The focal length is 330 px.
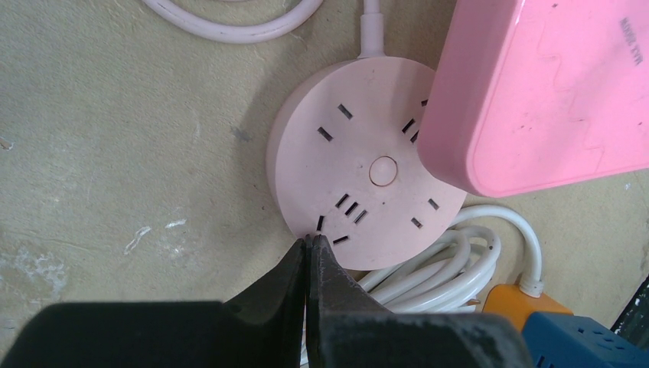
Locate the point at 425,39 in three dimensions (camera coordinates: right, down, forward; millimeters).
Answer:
(50, -77, 171)

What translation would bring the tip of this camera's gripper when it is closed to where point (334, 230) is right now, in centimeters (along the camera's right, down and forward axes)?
(1.0, -0.4, 0.2)

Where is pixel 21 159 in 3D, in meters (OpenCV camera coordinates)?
(-0.126, -0.011, 0.132)

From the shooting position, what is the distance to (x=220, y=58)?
0.473 ft

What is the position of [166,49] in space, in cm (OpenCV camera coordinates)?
(-6.9, -5.8, 13.7)

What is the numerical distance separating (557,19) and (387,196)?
0.09 meters

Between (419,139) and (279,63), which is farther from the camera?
(279,63)

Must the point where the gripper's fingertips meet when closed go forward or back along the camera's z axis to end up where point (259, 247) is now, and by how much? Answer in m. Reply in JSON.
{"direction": "forward", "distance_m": 0.026}

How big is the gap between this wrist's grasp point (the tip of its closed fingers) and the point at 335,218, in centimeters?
1.4

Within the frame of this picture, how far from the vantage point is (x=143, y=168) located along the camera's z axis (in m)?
0.15

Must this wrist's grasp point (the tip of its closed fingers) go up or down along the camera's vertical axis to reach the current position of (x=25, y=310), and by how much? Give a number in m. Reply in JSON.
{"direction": "down", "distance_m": 0.032}

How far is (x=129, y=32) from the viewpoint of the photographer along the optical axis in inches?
5.19

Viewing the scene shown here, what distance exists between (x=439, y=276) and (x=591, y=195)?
6.29 inches

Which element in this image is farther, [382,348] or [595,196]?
[595,196]

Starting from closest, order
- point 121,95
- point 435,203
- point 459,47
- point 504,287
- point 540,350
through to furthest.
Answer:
1. point 459,47
2. point 121,95
3. point 435,203
4. point 540,350
5. point 504,287

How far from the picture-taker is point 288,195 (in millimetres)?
141

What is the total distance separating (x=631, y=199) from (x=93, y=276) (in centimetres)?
36.8

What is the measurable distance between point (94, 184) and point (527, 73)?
0.561 feet

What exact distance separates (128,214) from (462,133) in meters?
0.15

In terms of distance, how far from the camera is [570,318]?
20.9 cm

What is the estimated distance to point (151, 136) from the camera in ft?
0.47

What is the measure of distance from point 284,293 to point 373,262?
0.08 meters

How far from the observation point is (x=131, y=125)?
0.462ft

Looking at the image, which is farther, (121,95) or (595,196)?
(595,196)

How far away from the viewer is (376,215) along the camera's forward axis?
0.507 ft

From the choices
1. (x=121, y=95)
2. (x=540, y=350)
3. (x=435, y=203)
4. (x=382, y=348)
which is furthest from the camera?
(x=540, y=350)

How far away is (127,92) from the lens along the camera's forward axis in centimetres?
13.7
